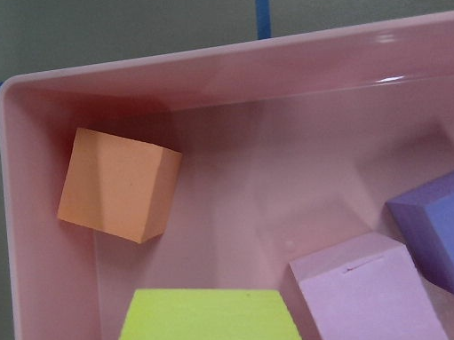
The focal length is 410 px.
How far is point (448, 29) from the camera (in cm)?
20.4
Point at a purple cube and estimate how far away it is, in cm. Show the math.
Location: (376, 320)
Edge pixels: (317, 327), (421, 282)
Span in pixels = √((421 − 317)² + (327 − 282)²) = 113 px
Real span ≈ 6.2 cm
Depth = focal length × real span ÷ span in pixels = 410 × 6.2 ÷ 113 = 22.5 cm
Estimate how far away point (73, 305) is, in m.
0.290
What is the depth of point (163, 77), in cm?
24.5
